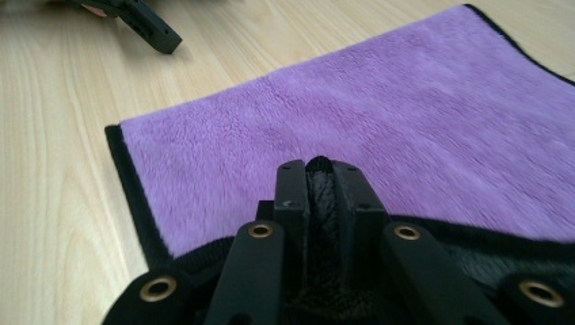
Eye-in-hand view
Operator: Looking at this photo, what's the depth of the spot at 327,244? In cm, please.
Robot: 9.0 cm
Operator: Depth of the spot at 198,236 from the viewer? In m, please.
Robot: 0.135 m
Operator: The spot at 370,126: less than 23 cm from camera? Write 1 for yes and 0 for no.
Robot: 1
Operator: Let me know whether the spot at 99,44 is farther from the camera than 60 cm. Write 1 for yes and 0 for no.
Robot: 0
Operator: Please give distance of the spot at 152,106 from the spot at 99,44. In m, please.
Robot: 0.096 m
